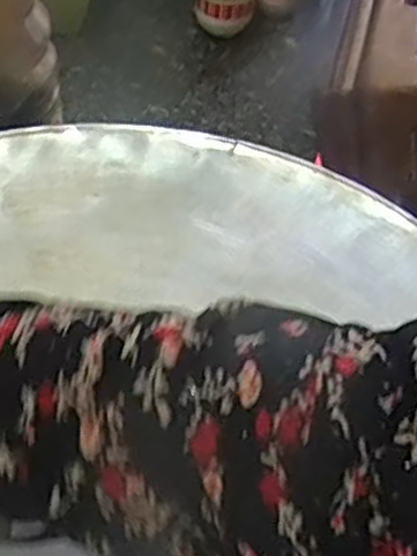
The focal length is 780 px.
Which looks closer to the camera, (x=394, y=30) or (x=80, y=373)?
(x=80, y=373)

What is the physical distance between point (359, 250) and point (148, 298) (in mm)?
147

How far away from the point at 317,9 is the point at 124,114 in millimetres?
323

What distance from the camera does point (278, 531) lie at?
21.5 centimetres

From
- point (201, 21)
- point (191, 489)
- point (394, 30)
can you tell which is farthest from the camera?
point (201, 21)

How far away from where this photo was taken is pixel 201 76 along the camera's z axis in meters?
0.856

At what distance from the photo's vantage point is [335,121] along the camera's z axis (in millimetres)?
760

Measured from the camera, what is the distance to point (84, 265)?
515mm

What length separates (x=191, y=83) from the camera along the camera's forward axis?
0.848m

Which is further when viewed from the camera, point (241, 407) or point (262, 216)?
point (262, 216)

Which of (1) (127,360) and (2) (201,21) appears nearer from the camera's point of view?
(1) (127,360)

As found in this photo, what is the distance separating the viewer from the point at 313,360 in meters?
0.237

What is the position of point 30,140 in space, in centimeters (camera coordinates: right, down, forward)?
(-13.6, -10.6, 58.0)

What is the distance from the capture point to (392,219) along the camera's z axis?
0.548 m

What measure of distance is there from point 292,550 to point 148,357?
2.78 inches

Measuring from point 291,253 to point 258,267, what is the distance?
26 millimetres

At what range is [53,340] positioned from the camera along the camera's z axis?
26.8 centimetres

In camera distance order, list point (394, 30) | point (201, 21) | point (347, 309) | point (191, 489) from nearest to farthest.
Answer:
point (191, 489) → point (347, 309) → point (394, 30) → point (201, 21)

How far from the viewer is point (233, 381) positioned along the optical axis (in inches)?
9.43

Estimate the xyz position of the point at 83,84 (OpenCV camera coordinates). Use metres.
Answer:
(-0.137, -0.213, 0.833)

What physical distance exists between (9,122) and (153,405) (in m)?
0.419

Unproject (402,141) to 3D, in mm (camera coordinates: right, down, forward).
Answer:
(185, -132, 764)

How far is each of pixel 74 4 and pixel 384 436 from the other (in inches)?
30.26
